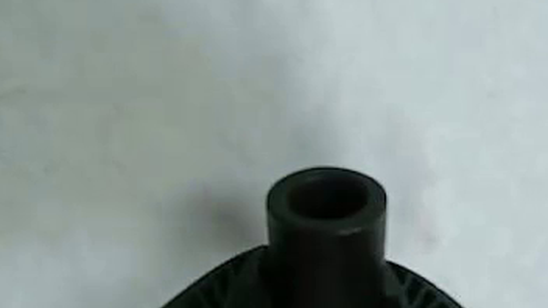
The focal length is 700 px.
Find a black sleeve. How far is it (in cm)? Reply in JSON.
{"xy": [329, 269], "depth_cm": 11.3}
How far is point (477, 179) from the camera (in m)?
0.14
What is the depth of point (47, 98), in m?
0.13
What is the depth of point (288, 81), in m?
0.14
